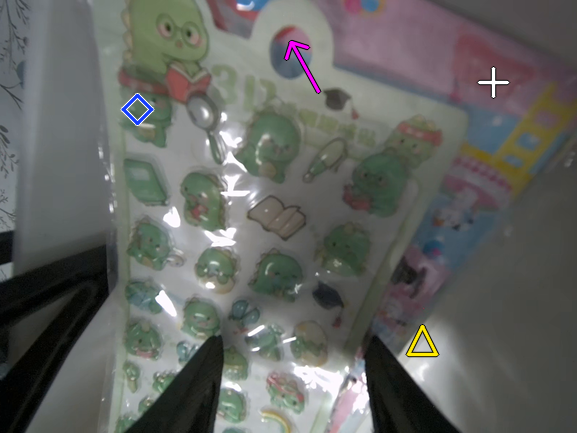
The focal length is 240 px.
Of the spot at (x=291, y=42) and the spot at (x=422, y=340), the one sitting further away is the spot at (x=422, y=340).
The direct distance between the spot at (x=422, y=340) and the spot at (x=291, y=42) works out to 0.120 m.
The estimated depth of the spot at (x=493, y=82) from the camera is 0.061 m.
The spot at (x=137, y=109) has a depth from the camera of 0.071 m.
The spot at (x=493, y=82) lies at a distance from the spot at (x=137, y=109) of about 0.097 m.
